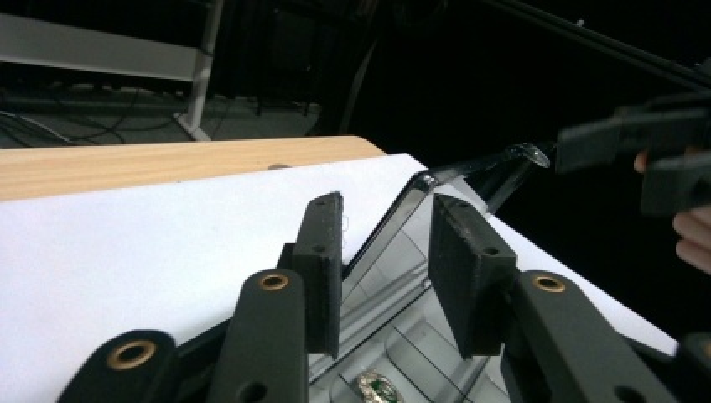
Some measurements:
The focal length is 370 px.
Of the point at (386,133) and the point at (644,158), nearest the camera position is the point at (644,158).
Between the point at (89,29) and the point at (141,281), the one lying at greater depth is the point at (89,29).
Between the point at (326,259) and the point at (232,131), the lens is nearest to the point at (326,259).
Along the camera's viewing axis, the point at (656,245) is 901 mm out.
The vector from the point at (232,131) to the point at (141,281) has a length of 1785 mm.
